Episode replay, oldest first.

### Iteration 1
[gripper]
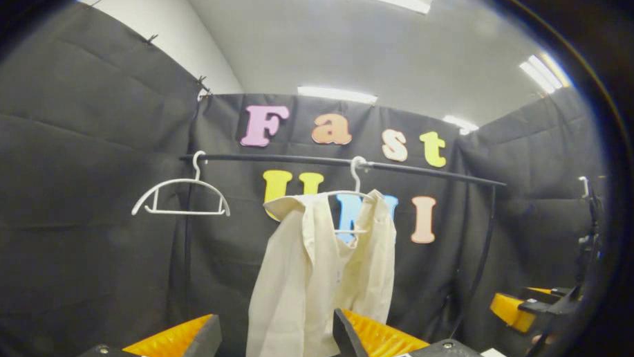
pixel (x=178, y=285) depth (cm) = 90.8

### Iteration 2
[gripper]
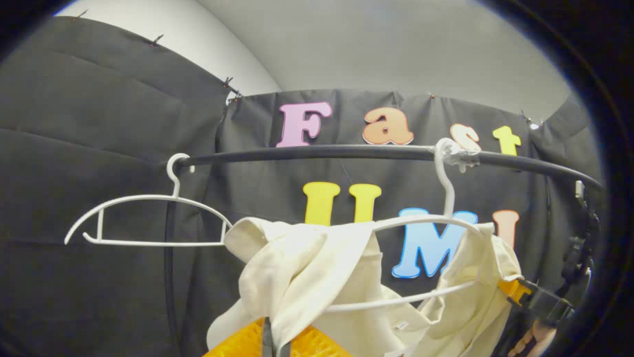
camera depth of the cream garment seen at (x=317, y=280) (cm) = 12.3
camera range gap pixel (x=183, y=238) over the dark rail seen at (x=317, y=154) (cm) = 53.9

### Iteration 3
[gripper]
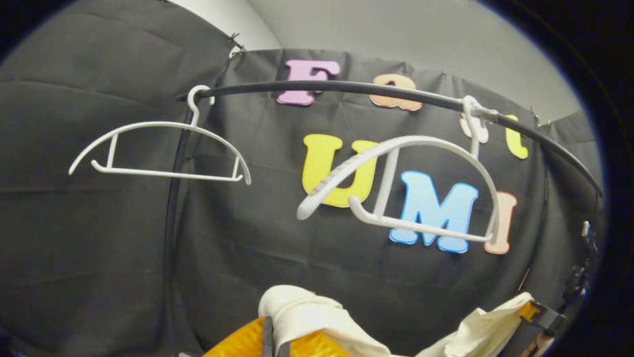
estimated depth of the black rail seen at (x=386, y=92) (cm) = 28.4
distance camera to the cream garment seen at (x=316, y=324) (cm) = 10.0
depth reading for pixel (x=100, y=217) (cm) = 49.1

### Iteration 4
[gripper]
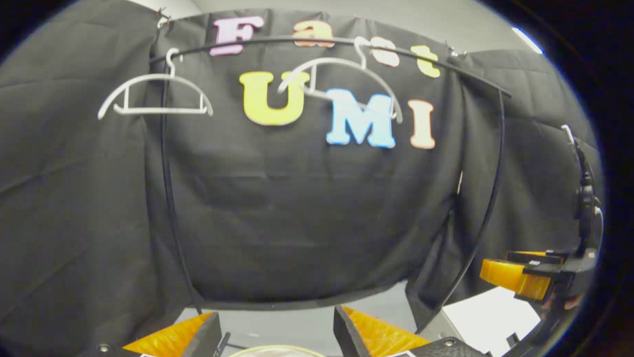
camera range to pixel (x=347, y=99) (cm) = 103.9
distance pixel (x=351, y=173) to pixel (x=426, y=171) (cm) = 48.6
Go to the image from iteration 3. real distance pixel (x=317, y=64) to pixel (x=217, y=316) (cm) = 154.5
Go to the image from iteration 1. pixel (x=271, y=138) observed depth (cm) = 130.0
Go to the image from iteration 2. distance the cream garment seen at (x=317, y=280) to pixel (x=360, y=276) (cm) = 4.5
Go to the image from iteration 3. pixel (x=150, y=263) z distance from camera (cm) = 68.2
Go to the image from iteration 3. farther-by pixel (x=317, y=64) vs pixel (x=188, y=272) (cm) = 20.0
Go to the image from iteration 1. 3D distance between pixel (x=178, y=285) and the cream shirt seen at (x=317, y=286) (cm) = 102.9
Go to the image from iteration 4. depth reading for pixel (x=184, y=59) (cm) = 88.3
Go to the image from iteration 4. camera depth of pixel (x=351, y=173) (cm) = 108.7
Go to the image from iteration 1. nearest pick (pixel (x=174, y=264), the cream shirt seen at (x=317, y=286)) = cream shirt seen at (x=317, y=286)
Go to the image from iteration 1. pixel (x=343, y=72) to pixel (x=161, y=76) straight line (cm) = 221.2
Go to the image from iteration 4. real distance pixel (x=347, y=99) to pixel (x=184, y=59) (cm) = 90.3
